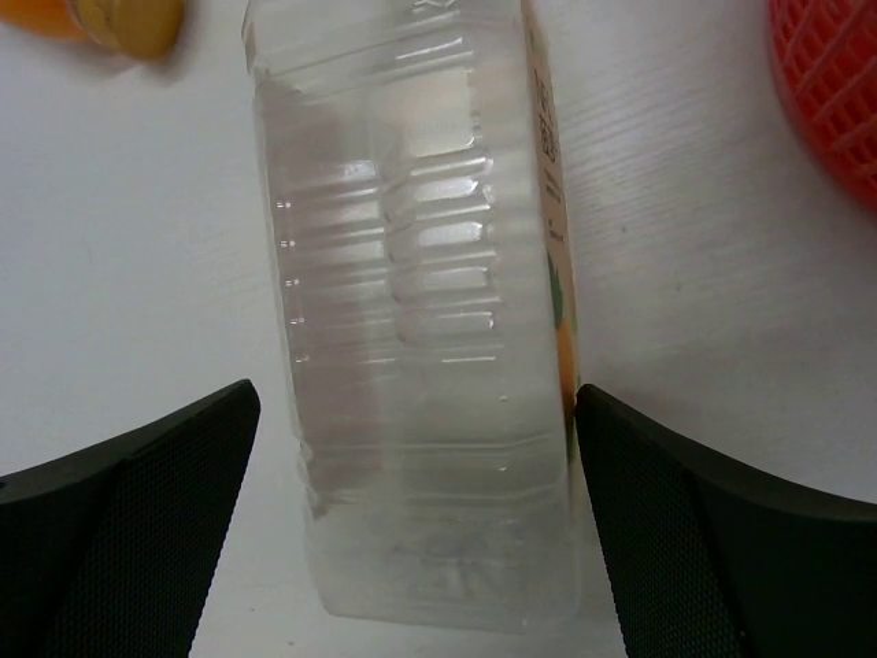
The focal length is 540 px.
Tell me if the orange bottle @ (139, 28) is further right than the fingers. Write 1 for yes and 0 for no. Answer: 0
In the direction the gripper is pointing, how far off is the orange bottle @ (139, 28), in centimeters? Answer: 15.0 cm.
